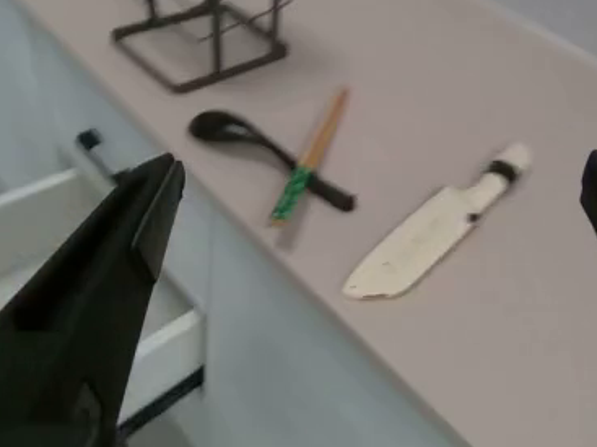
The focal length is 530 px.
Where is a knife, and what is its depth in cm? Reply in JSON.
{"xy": [423, 238], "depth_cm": 42.6}
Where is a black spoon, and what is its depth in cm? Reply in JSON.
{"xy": [217, 125], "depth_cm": 45.5}
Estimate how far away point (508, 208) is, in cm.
48.6
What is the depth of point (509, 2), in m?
0.822
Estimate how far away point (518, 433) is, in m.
0.341
